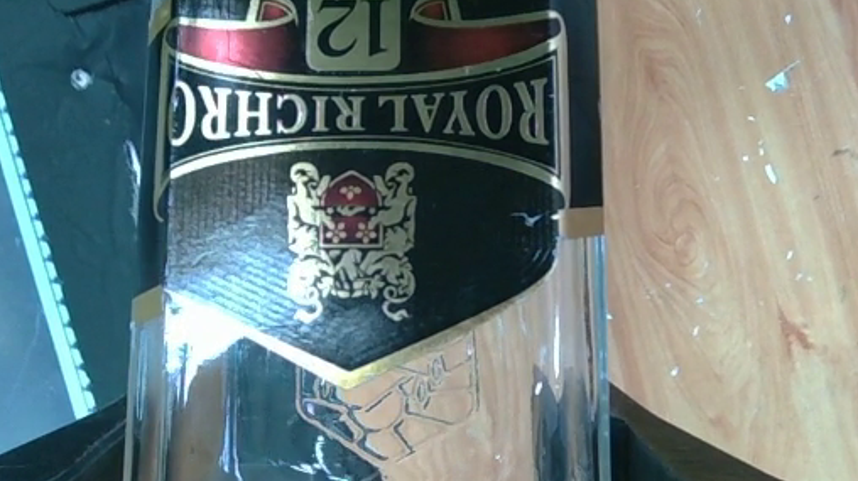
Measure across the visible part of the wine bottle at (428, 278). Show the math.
True size ≈ 5.9 cm
Endpoints: (152, 278), (602, 278)
Apparent size = 602 − 152 = 450 px
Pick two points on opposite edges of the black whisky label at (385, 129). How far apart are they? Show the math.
True size ≈ 5.7 cm
Endpoints: (161, 129), (597, 129)
Apparent size = 597 − 161 = 436 px
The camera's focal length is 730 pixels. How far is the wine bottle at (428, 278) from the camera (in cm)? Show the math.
Depth = focal length × true size / apparent size = 730 × 5.9 / 450 = 9.6 cm
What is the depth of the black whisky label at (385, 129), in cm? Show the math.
Depth = focal length × true size / apparent size = 730 × 5.7 / 436 = 9.5 cm
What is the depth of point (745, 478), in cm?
8.4
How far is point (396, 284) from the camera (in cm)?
8.9
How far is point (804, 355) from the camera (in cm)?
33.3
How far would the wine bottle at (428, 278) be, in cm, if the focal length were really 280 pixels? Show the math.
Depth = focal length × true size / apparent size = 280 × 5.9 / 450 = 3.7 cm
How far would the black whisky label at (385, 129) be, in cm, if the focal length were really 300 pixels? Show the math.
Depth = focal length × true size / apparent size = 300 × 5.7 / 436 = 3.9 cm
